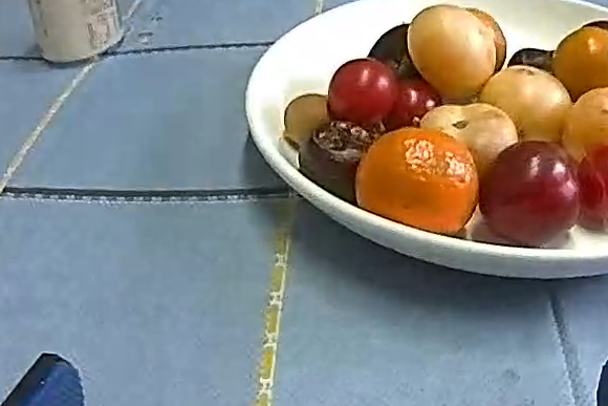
- Scanning the photo from the right edge inward, does the bright orange mandarin at [418, 178] show up later than the dark red plum?
A) no B) yes
- B) yes
- If the dark red plum had been mistakenly moved to exactly where the bright orange mandarin at [418, 178] is, which way would it need to go back in the image, left or right?
A) left B) right
- B) right
